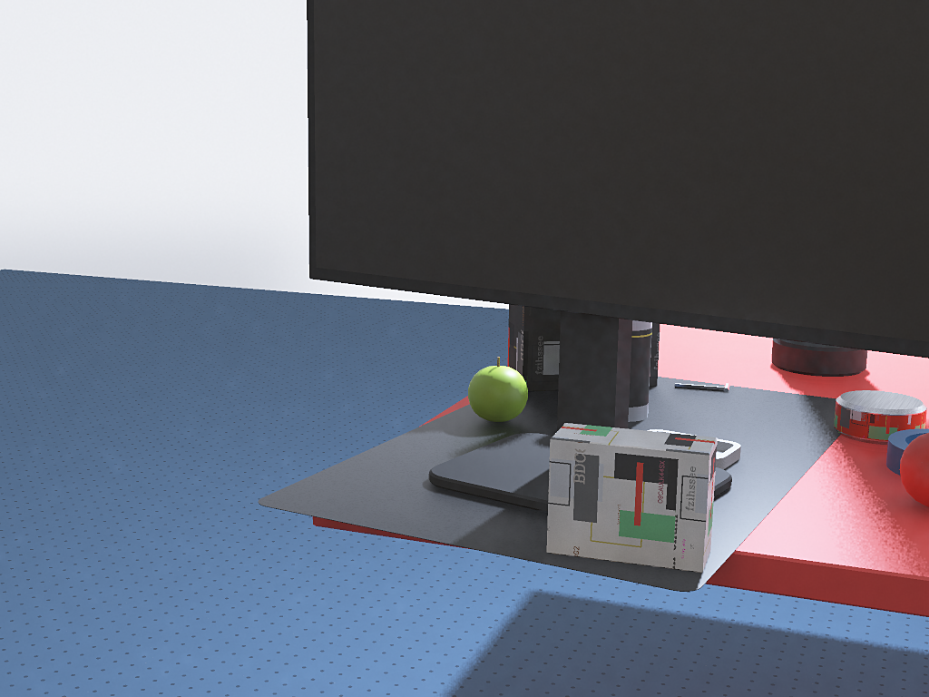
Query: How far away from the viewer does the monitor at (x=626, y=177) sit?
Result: 39 inches.
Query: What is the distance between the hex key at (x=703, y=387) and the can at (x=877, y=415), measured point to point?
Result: 10 inches.
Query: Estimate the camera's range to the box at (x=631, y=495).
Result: 35 inches.
